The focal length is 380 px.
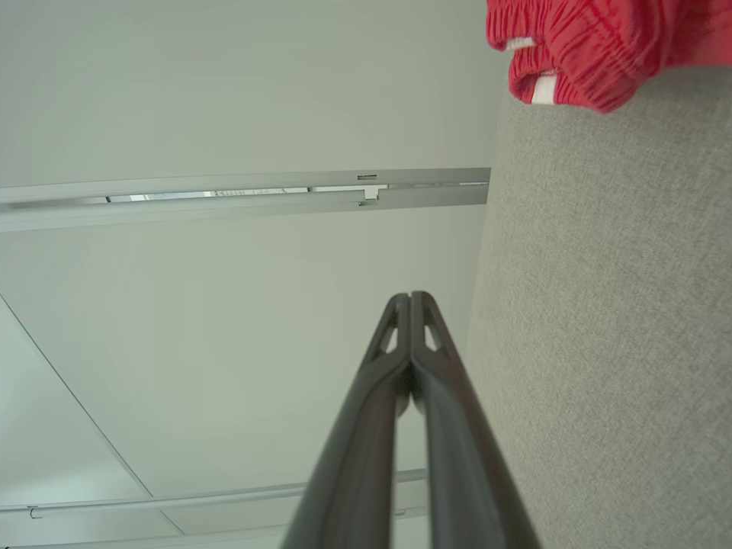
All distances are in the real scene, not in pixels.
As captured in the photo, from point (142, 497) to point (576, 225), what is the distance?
149.5 centimetres

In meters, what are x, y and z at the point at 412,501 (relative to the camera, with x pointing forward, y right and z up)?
(1.122, 0.141, -0.693)

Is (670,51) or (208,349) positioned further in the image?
(208,349)

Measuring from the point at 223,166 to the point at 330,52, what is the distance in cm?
25.8

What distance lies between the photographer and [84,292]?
0.78 meters

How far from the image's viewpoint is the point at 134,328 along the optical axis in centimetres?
83.1

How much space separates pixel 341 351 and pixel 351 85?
22.17 inches

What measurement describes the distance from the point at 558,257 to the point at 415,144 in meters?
0.46

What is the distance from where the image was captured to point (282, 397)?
967 millimetres

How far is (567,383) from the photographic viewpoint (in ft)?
0.76

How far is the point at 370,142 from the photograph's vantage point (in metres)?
0.63

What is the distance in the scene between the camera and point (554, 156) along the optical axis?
0.23 m

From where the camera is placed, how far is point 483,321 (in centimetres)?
39.7

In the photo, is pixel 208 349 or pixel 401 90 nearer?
pixel 401 90

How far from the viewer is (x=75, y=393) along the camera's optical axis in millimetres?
933

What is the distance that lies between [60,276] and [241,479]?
791 millimetres

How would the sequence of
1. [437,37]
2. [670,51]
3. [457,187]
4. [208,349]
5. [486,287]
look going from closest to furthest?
[670,51] < [486,287] < [437,37] < [457,187] < [208,349]

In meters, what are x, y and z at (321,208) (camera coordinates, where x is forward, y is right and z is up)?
(0.693, -0.080, 0.120)

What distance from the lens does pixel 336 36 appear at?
54.6 cm

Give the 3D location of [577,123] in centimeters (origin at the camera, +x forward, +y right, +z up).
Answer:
(20.7, 12.4, 8.9)

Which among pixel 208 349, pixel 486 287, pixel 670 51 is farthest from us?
pixel 208 349

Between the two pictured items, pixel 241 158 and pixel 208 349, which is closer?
pixel 241 158

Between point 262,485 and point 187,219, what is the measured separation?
92.3 cm
